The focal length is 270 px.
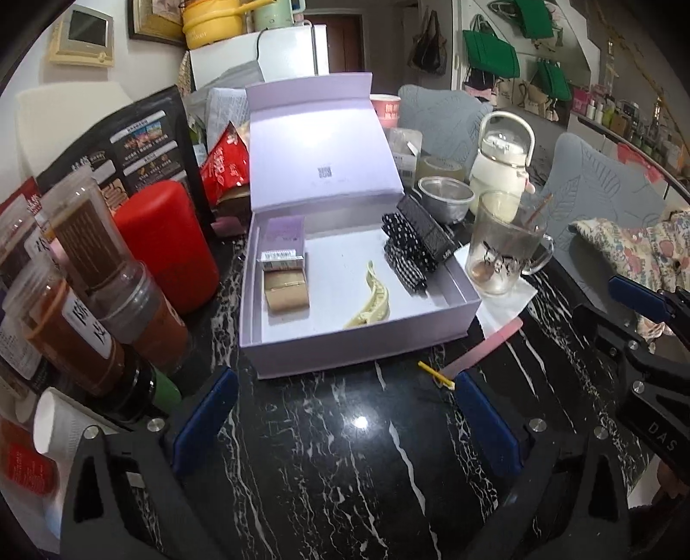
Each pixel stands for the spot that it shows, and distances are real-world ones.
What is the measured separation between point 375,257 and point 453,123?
55.6 cm

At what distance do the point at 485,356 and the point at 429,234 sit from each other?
0.14 meters

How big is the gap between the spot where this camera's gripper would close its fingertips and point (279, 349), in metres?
0.10

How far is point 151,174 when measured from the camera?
262 mm

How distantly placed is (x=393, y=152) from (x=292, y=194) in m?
0.25

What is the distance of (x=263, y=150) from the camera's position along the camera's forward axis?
14.11 inches

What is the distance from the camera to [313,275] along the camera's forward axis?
32.8 cm

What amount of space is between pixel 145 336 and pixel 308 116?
40.7cm

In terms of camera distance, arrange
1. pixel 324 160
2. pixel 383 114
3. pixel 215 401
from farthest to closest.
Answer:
pixel 383 114
pixel 324 160
pixel 215 401

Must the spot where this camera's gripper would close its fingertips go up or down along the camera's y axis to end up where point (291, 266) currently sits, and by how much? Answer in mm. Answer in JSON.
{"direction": "up", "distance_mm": 62}

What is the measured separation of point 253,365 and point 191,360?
96mm

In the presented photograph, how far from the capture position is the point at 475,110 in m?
0.49

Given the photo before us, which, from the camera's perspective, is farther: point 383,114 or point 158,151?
point 383,114

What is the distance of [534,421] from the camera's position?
6.3 cm

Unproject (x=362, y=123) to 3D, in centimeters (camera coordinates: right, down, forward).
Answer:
(3.2, -28.4, 38.1)

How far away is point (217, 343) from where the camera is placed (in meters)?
0.27

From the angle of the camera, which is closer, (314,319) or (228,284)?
(314,319)

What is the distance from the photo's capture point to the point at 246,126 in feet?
1.26

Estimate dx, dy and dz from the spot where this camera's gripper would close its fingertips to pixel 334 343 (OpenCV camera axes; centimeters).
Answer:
(-0.7, 0.8, 8.7)

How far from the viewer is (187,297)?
27.9cm

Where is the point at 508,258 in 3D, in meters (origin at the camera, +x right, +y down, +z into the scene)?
(0.176, -0.035, 0.241)

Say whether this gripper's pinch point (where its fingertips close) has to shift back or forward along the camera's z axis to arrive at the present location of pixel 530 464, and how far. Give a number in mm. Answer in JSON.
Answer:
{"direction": "back", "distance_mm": 84}

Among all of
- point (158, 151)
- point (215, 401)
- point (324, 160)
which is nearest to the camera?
point (215, 401)

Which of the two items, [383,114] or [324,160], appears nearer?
[324,160]

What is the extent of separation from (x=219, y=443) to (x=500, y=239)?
0.34m

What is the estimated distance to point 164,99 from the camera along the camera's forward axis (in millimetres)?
227

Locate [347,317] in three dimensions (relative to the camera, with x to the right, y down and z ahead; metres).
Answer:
(0.004, 0.028, 0.283)
